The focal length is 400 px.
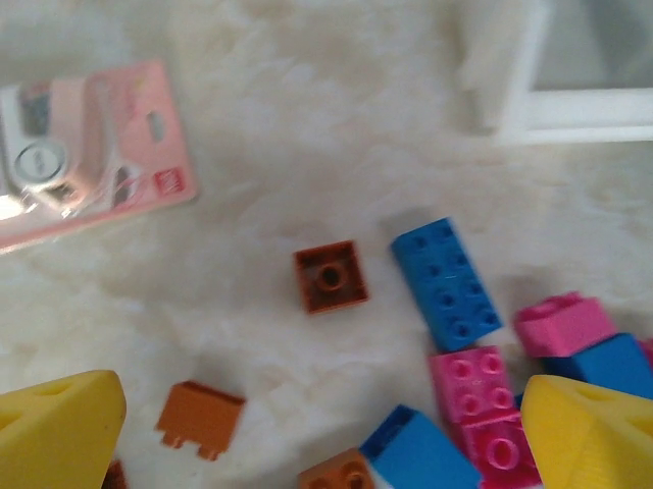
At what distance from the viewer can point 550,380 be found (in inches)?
3.37

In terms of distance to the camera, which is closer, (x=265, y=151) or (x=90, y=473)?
(x=90, y=473)

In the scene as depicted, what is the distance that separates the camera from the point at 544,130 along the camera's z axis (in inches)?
8.59

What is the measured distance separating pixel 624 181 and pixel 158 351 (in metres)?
0.296

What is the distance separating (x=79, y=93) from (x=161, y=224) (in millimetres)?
79

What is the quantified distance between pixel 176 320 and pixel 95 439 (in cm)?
12.6

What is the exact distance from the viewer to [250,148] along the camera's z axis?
0.776 feet

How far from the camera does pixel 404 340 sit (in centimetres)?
21.5

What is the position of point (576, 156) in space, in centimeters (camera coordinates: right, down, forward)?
(16.5, -5.9, 25.5)

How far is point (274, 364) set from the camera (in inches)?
8.10

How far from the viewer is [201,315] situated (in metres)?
0.209

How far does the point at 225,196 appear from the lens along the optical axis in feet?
0.746

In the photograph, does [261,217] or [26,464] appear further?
[261,217]

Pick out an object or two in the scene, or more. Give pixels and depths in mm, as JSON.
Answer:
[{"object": "square brown brick", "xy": [332, 276], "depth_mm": 201}, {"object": "long blue brick", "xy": [446, 282], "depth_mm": 204}]

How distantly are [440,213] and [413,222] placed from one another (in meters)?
0.018

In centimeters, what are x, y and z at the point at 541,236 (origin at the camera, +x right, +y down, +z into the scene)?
(13.2, -0.7, 23.8)

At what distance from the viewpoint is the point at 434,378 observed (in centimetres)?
20.5

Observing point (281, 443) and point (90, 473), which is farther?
point (281, 443)
